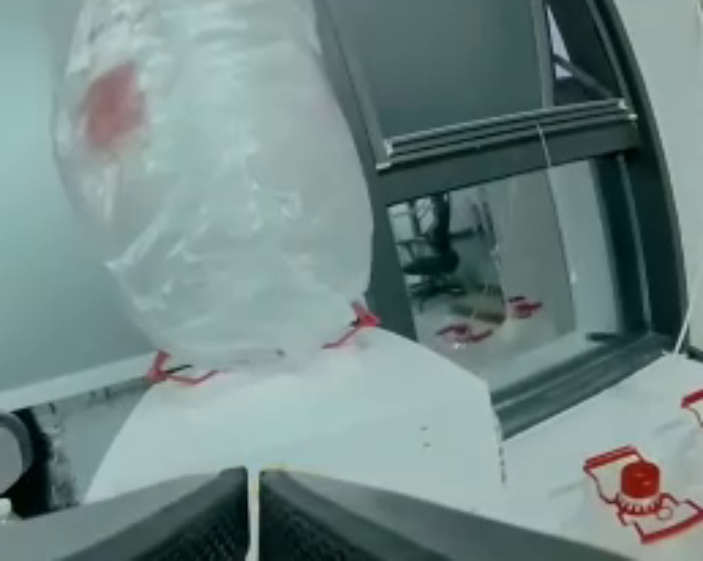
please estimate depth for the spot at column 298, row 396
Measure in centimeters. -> around 32.3 centimetres
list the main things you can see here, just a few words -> clear plastic bag, window, white surfaces, red cap, red markings, black gripper jaws
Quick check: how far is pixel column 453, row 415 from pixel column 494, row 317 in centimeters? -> around 157.8 centimetres
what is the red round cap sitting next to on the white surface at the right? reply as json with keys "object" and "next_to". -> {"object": "red round cap", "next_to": "red angular line markings"}
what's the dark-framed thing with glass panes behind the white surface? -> a window
